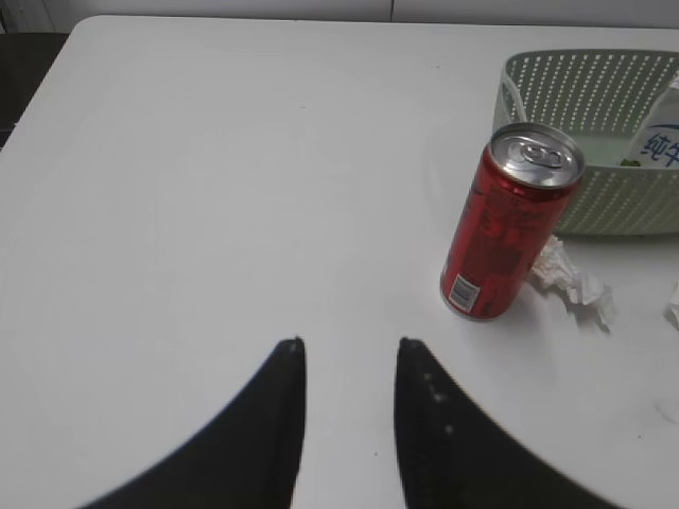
The point at (650, 401) lies at roughly 13 inches from the camera.
In camera coordinates, the point at (545, 189) has a depth of 11 inches.
From the lens, the point at (468, 265) is about 13 inches away.
The front-to-back separation from the point at (521, 153) back to the point at (193, 317) is 3 inches.
